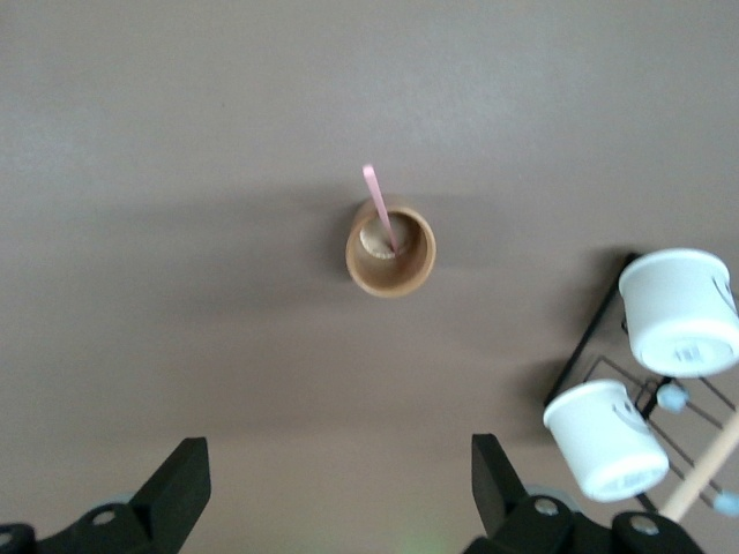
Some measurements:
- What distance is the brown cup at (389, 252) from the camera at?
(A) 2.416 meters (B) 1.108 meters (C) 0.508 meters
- C
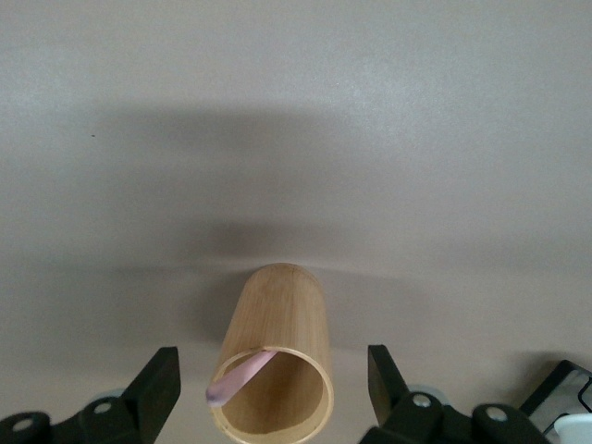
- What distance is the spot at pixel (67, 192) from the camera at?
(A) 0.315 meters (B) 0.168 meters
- A
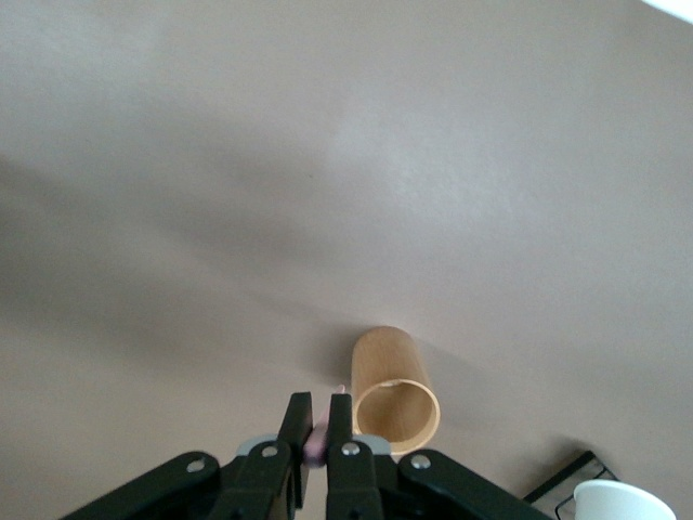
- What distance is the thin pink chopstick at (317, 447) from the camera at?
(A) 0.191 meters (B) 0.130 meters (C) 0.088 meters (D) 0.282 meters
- B
